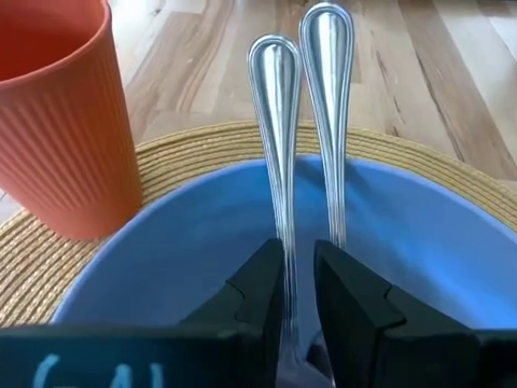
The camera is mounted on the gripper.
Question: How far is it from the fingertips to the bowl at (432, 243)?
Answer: 0.058 m

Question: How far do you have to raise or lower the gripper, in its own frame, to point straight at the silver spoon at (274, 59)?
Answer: 0.058 m up

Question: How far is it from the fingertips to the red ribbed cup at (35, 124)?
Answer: 0.106 m

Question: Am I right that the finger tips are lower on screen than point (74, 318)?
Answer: no

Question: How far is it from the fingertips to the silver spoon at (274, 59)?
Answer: 0.060 m

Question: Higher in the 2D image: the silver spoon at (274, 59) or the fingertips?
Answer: the silver spoon at (274, 59)

